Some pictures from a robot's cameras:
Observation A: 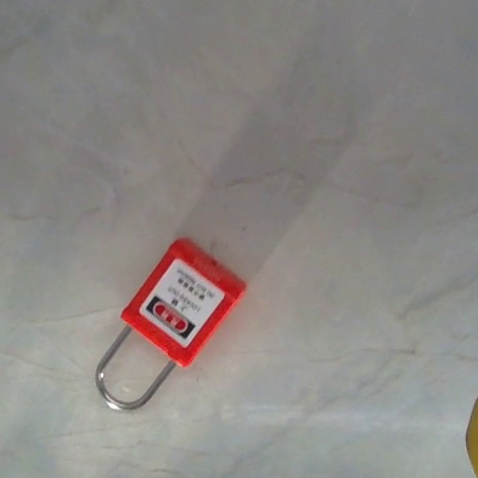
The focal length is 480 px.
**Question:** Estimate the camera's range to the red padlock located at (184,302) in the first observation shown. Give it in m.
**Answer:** 0.211 m.

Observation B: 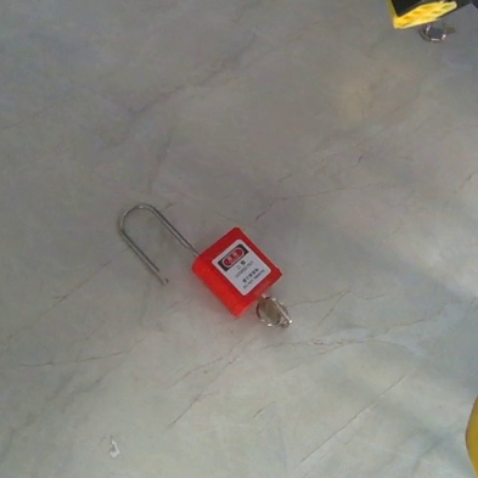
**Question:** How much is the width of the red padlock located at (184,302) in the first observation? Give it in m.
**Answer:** 0.038 m.

